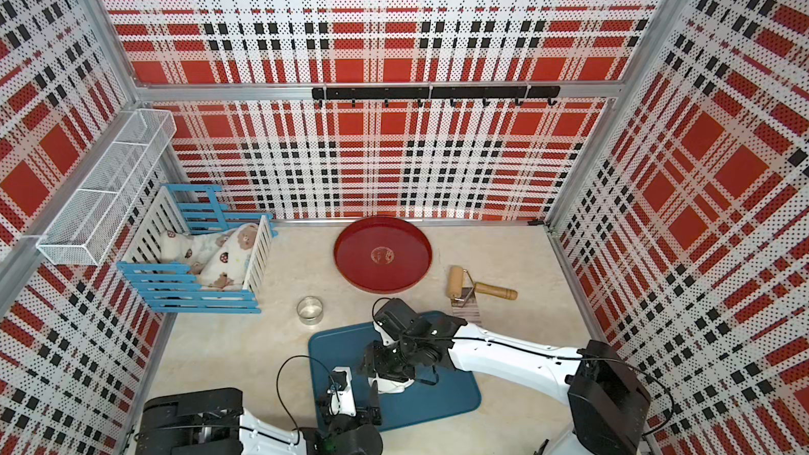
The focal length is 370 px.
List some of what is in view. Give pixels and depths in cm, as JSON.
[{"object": "wooden rolling pin", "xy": [460, 285], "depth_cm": 105.1}, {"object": "white wire mesh basket", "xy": [86, 226], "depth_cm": 70.4}, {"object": "round red tray", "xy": [380, 255], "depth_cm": 114.3}, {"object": "baby doll in crib", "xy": [219, 259], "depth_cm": 105.7}, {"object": "blue white toy crib", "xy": [188, 252], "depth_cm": 108.3}]
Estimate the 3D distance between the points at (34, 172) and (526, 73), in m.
1.047
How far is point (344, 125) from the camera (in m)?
1.018
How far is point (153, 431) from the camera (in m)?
0.449
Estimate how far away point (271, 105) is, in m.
0.968
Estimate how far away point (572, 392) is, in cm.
44.3
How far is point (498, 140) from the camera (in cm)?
105.7
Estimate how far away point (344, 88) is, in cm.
90.7
